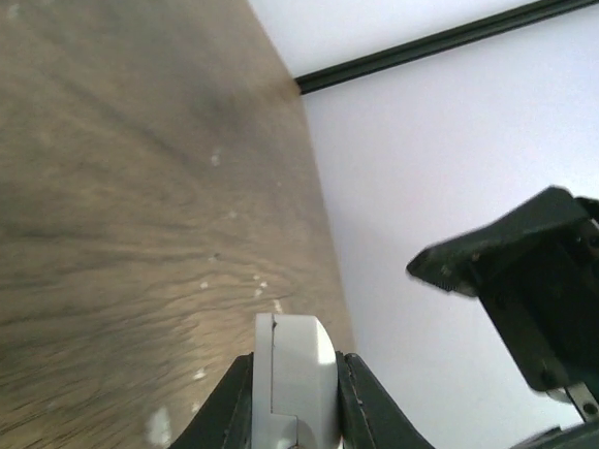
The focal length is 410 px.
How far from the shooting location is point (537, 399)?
0.71 meters

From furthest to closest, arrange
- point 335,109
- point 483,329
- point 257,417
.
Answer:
point 335,109
point 483,329
point 257,417

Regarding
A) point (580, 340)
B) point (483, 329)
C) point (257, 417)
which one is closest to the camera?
point (257, 417)

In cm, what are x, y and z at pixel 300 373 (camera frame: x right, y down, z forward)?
(0.0, 2.7, 7.2)

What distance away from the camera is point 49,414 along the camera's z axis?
12.2 cm

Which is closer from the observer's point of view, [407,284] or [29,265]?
[29,265]

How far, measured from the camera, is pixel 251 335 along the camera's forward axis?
0.29 m

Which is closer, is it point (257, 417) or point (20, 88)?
point (257, 417)

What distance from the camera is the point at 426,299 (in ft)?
2.54

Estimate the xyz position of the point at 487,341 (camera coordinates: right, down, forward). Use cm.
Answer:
(34.8, 21.6, 74.4)

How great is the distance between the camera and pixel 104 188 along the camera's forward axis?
17.4cm

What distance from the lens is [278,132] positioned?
544 millimetres

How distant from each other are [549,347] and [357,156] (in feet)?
2.25

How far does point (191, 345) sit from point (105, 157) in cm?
10.3

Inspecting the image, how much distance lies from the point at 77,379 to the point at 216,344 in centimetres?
10.7

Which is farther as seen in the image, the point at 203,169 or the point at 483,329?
the point at 483,329

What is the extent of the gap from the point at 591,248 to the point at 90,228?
0.21 metres

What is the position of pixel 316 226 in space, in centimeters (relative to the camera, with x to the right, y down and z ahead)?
(2.7, 0.4, 65.9)

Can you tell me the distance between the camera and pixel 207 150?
295 mm

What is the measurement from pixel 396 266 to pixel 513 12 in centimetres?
53.7

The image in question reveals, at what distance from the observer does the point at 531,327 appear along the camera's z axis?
7.35 inches

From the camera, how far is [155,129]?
0.23 m
